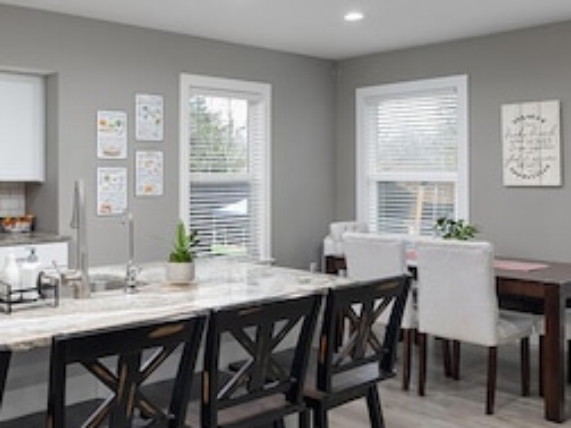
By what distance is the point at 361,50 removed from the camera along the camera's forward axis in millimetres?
6507

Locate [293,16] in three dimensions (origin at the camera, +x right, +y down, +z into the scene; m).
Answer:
(0.03, -1.42, 5.03)

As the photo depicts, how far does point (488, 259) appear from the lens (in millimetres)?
4232

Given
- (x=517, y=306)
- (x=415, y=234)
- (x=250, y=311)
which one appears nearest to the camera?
(x=250, y=311)

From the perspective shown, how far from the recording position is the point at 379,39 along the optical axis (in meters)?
6.01

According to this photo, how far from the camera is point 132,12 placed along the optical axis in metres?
4.68

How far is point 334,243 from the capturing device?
244 inches

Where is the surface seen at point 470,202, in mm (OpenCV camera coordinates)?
(1455, -112, 6156)

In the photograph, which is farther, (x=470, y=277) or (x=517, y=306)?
(x=517, y=306)

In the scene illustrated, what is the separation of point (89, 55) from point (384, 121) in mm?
3002

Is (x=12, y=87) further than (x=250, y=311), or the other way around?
(x=12, y=87)

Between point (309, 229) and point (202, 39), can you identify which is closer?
point (202, 39)

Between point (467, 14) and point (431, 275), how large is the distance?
1955 mm

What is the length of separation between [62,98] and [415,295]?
8.92ft

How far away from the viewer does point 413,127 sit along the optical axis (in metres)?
6.53

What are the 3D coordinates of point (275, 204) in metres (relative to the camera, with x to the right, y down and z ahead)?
(-0.13, -0.09, 6.37)

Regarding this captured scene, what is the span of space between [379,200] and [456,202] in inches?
30.8

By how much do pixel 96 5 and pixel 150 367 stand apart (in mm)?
3364

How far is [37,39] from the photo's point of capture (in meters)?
4.46

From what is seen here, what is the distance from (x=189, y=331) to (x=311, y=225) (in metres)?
4.99

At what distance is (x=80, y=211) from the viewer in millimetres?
2461

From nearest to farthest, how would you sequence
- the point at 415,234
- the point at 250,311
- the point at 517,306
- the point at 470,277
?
the point at 250,311, the point at 470,277, the point at 517,306, the point at 415,234

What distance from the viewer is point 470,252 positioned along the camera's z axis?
4270 mm
